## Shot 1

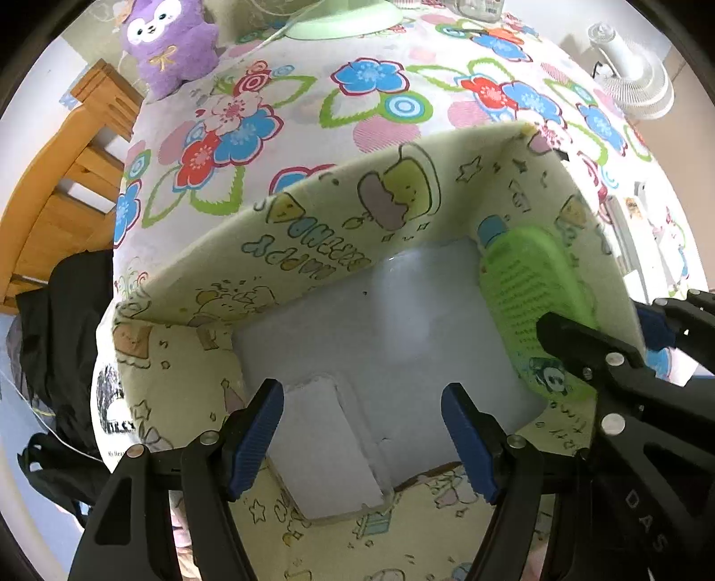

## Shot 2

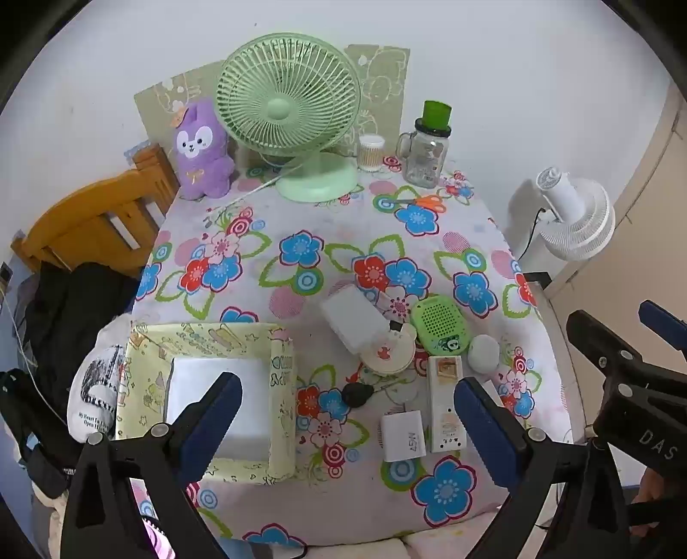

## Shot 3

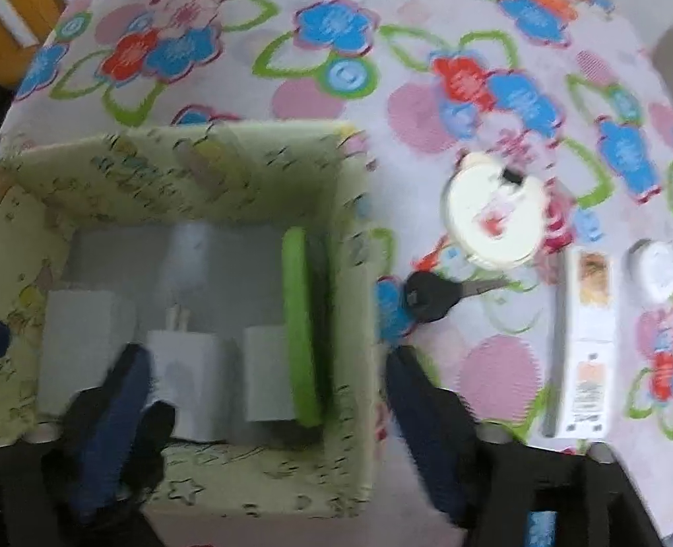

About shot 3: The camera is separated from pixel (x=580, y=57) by 31.5 centimeters.
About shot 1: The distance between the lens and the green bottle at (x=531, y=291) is 10.6 centimeters.
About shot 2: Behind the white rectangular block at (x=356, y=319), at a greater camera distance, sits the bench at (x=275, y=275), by 7.7 centimeters.
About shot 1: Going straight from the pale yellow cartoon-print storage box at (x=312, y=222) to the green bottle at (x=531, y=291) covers 9.7 centimeters.
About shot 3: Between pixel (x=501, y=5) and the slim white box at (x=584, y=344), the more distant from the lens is pixel (x=501, y=5).
